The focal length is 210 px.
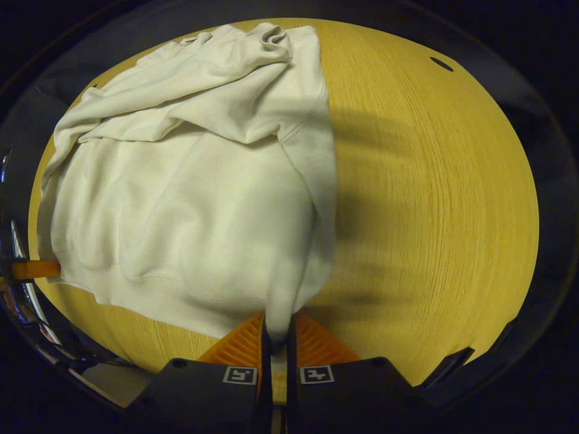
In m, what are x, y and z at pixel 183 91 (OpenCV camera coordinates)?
(-0.105, -0.147, 0.145)

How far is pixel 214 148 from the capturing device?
13.8 cm

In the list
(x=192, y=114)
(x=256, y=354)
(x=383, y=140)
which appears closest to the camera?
(x=256, y=354)

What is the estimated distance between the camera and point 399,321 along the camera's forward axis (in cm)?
12.9

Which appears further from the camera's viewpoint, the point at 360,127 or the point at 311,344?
the point at 360,127

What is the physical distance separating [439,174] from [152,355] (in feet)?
1.183

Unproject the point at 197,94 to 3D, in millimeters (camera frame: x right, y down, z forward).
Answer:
(-90, -143, 150)

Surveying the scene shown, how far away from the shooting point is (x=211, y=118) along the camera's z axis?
0.121m

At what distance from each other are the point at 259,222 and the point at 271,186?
3.0 cm

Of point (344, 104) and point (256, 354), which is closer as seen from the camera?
point (256, 354)

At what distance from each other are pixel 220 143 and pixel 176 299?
0.144 metres

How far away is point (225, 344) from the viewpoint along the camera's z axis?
0.087 metres

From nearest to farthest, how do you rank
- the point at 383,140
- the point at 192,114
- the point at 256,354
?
the point at 256,354 → the point at 192,114 → the point at 383,140

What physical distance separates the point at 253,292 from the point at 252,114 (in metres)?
0.152

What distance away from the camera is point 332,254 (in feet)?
0.430

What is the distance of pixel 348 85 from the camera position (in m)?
0.160

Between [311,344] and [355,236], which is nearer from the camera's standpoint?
[311,344]

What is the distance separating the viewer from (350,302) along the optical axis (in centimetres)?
13.3

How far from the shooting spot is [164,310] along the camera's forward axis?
12.6cm

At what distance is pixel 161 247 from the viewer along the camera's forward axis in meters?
0.126

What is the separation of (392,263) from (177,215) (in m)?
0.165

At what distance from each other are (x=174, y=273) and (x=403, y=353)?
218mm

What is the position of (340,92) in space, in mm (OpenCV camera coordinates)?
(52, -140, 159)
